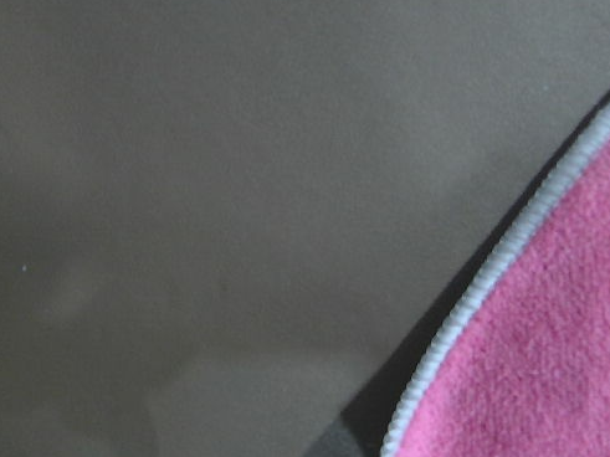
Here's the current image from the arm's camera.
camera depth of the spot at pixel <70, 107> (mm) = 149
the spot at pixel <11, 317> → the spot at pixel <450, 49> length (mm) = 137
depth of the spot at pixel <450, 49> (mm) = 149
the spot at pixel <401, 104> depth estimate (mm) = 151
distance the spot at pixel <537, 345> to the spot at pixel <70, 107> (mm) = 139
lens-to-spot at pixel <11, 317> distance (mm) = 156
